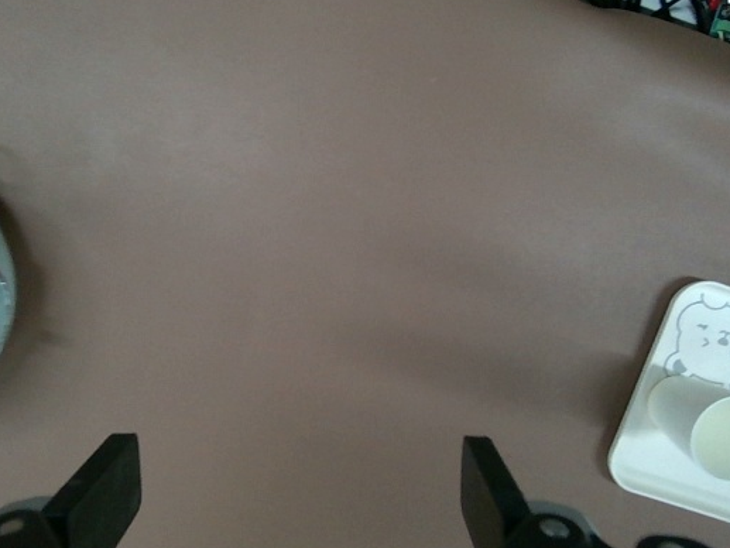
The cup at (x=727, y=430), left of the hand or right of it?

Right, judging by the image.

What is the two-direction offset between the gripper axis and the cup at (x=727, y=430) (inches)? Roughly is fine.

It's 13 in right and 4 in down.

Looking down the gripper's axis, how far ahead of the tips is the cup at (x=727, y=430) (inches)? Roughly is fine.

The cup at (x=727, y=430): 11 in.

